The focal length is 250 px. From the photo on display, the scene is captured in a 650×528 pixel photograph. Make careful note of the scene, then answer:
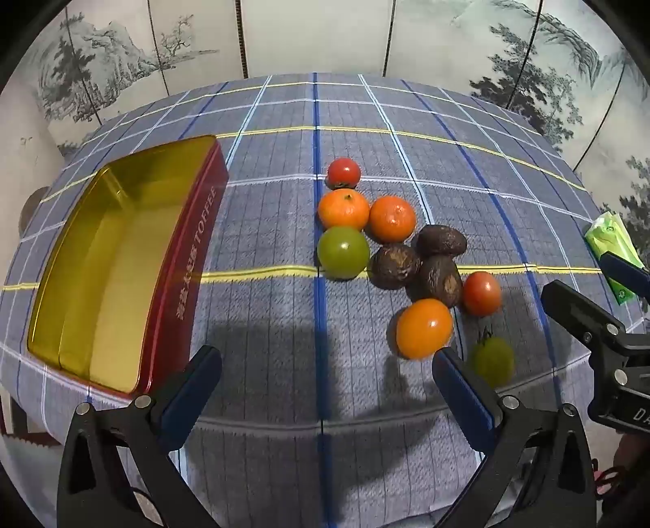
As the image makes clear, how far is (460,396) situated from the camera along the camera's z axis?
0.075 metres

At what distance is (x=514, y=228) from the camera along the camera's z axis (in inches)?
8.64

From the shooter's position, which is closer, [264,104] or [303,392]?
[303,392]

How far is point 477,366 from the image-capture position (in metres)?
0.130

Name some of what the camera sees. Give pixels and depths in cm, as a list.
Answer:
- plaid cloth [284,203]: 21.8 cm

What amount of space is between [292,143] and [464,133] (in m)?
0.289

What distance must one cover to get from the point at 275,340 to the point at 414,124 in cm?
35.8

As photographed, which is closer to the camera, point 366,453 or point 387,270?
point 366,453

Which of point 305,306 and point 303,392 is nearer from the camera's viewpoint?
point 303,392

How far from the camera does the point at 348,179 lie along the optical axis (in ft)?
0.699

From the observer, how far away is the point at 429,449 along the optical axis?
12.4 centimetres

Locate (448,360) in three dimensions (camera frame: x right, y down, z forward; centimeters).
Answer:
(4.9, 3.4, 8.7)

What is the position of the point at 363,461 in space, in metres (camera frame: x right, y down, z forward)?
(0.023, 0.115, 0.121)

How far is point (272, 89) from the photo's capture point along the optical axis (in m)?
0.374

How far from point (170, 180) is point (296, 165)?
148 millimetres

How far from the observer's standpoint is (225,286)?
0.177 metres

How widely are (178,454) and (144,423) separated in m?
0.109

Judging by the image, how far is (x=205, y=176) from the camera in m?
0.178
